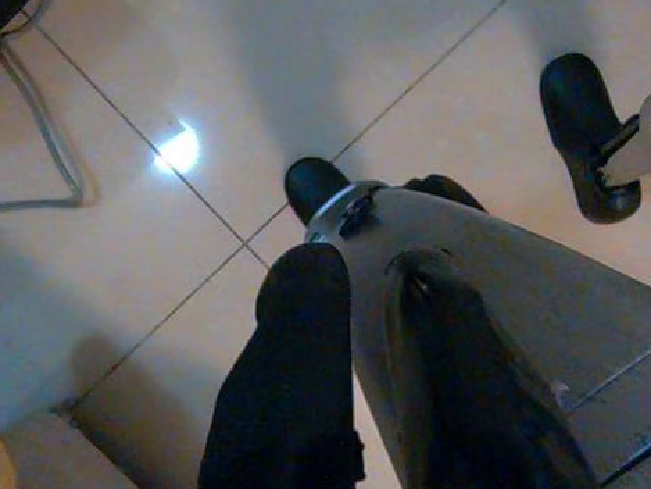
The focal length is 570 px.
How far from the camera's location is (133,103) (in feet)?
1.972

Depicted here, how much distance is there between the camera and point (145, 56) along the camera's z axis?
0.592 meters

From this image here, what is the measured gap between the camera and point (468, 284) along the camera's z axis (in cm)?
9.3

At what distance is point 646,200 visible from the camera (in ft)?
2.153

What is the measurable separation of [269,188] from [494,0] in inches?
12.27

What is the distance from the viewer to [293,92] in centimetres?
60.2

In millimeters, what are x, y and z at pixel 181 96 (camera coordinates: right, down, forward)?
(-155, -159, 601)

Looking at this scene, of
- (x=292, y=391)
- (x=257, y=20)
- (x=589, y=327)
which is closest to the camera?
(x=292, y=391)

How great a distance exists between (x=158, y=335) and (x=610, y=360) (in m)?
0.620

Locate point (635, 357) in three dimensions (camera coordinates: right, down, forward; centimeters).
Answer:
(4.9, 1.8, 9.0)

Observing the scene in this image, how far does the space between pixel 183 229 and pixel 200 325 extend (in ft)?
0.372

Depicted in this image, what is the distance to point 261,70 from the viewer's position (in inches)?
23.49

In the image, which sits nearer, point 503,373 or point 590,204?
point 503,373

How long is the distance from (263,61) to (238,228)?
182 mm

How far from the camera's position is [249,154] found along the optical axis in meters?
0.614

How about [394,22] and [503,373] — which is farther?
[394,22]

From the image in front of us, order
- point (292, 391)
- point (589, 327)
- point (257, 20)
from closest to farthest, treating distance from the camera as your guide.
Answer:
point (292, 391) → point (589, 327) → point (257, 20)

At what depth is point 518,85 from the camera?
2.015 feet

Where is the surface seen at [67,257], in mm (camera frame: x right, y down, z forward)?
(-290, 15, 632)

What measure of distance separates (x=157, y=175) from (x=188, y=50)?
13.7 centimetres

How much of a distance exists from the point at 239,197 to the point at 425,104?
22.7 centimetres

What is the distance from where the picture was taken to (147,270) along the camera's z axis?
2.092 feet

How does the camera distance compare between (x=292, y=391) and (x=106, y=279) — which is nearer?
(x=292, y=391)
